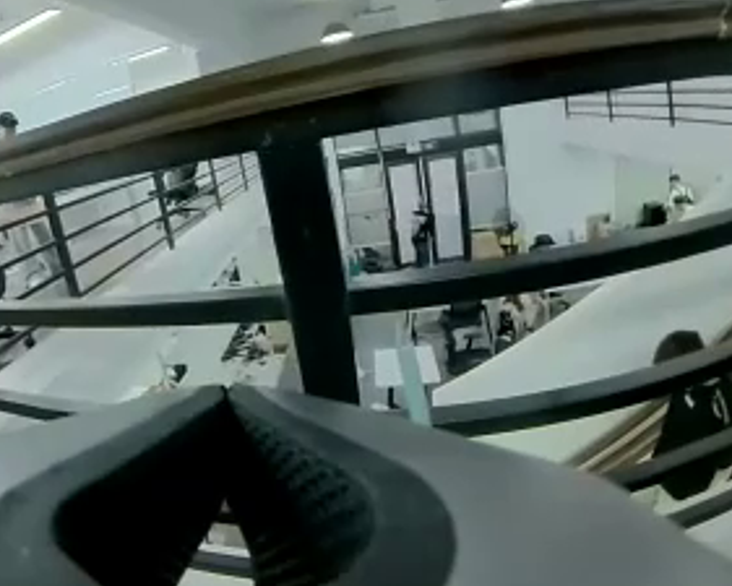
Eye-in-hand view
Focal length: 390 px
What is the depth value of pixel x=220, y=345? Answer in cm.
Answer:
380.4 centimeters
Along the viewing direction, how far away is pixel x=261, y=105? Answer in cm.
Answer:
29.7 centimeters
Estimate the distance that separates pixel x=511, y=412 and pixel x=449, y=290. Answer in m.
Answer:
0.181 meters
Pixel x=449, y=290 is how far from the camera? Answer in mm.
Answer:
396 millimeters
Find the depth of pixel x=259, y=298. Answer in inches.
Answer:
15.7 inches
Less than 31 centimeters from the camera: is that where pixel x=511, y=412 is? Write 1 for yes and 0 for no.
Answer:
0
